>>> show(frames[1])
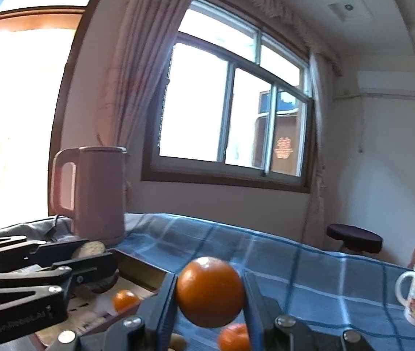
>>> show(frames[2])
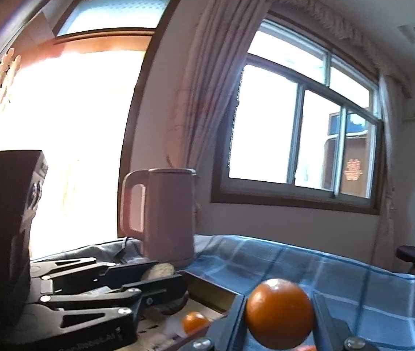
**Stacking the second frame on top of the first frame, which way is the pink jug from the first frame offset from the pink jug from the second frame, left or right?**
left

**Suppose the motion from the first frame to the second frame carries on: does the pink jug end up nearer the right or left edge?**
right

